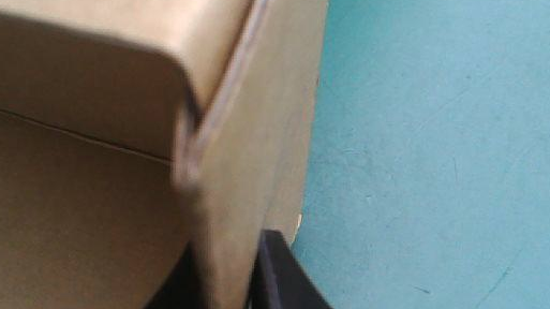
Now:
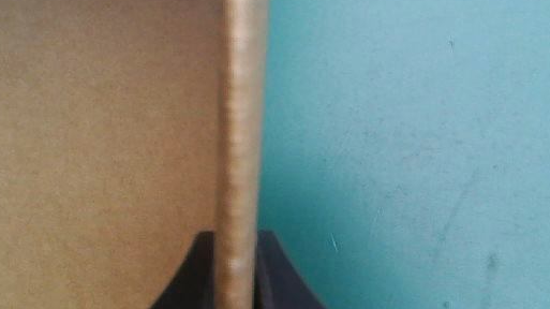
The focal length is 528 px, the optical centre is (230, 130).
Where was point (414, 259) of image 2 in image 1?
out of view
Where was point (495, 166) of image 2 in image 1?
out of view
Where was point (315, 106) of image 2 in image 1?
[468, 14]
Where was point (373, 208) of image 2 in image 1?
[514, 140]
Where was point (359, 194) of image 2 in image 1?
[500, 119]
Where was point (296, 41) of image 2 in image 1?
out of view
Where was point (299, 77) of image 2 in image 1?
out of view
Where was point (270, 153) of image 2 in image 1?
[396, 45]
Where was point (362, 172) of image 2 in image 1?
[510, 97]
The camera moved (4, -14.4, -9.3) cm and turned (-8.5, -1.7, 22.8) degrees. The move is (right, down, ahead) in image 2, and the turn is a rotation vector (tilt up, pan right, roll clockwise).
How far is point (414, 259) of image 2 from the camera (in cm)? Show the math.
In image 1: out of view, so can't triangulate
Depth ≈ 34.1 cm
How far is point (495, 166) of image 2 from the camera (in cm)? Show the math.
In image 1: out of view, so can't triangulate
Depth ≈ 34.1 cm
